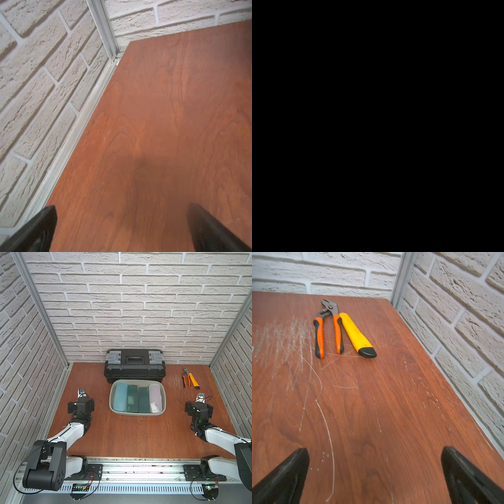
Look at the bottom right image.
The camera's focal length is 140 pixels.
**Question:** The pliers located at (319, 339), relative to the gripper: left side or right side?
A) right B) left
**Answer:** B

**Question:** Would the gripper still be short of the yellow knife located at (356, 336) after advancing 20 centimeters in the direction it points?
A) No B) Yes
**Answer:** B

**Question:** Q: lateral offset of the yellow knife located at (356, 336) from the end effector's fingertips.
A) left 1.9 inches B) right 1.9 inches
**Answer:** A

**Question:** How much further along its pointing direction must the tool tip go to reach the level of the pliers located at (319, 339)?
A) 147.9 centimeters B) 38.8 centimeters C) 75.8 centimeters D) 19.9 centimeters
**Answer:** D

